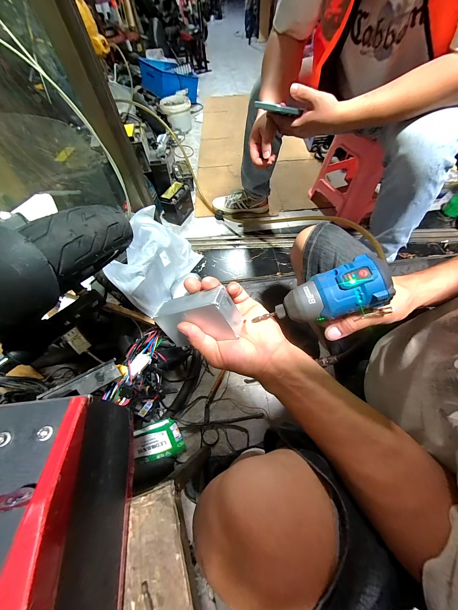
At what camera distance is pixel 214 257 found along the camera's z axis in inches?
36.02

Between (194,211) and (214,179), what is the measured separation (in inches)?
11.78

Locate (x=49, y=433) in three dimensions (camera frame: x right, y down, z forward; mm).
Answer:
(-140, 101, 165)

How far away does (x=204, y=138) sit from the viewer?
4.702 ft

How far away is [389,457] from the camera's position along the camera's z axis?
0.214 meters

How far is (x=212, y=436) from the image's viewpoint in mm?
660

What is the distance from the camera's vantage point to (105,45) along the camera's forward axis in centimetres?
132.3

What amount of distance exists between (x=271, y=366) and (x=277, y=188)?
3.788 feet

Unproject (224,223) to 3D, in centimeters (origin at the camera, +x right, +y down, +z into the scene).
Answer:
(-2.1, -39.0, 101.4)

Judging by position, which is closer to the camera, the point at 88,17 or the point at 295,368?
the point at 295,368

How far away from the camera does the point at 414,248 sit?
0.879 m

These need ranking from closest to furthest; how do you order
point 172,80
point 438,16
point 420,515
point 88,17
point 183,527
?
1. point 420,515
2. point 183,527
3. point 438,16
4. point 88,17
5. point 172,80

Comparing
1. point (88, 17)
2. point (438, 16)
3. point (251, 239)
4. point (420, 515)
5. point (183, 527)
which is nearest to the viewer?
point (420, 515)

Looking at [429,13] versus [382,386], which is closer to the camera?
[382,386]

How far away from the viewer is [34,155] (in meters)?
0.671

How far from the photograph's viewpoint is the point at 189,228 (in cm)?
101.0

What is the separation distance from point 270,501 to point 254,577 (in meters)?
0.047

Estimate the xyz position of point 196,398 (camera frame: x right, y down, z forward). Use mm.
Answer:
(-109, 317, 716)

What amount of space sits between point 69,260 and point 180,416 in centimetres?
60.6

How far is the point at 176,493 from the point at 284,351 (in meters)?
0.264

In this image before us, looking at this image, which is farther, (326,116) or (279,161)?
(279,161)

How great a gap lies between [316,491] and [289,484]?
0.027 m

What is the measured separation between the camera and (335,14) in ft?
1.482
